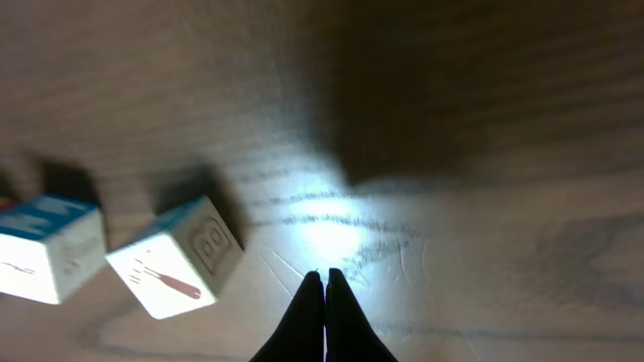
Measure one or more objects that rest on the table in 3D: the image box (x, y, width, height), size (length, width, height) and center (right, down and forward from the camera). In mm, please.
white toy block: [107, 196, 136, 123], [32, 29, 30], [-53, 27, 124] mm

